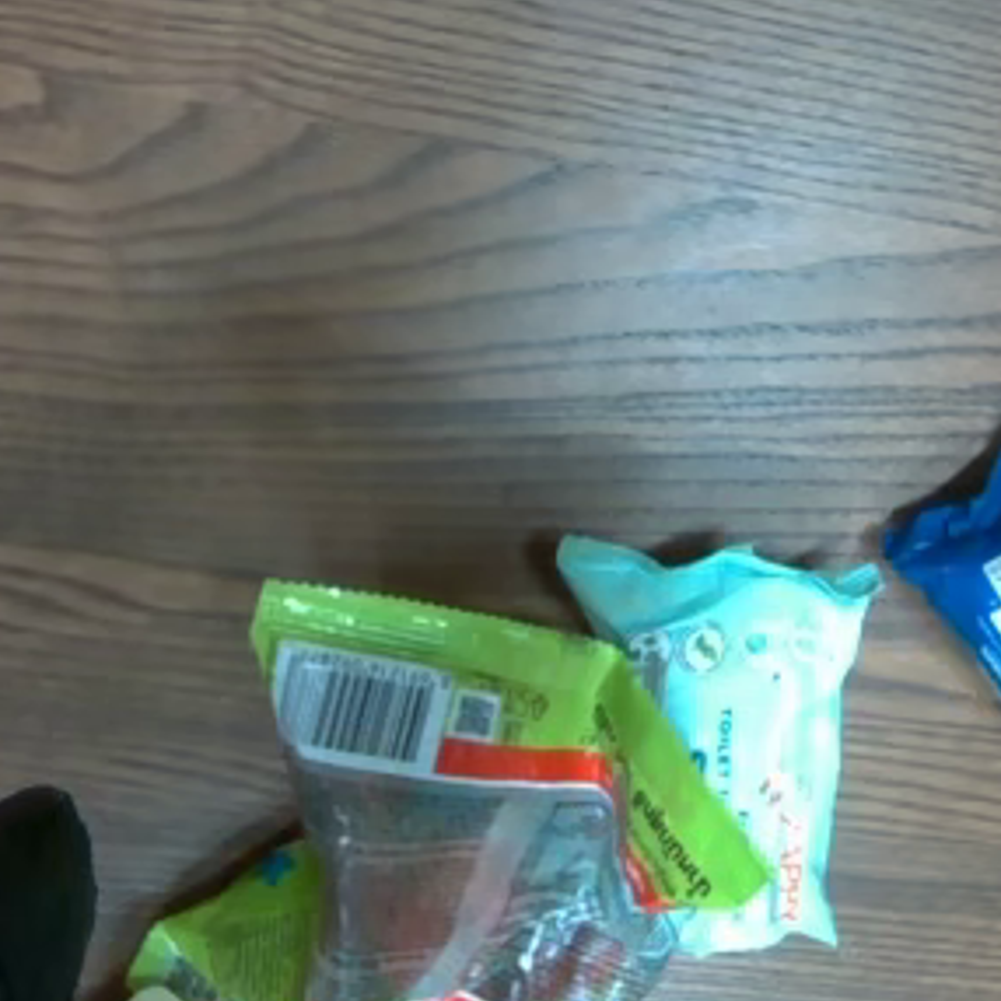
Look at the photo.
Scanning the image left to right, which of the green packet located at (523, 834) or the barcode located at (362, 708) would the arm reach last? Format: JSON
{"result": "the green packet"}

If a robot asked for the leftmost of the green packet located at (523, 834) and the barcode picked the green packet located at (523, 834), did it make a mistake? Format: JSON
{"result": "yes"}

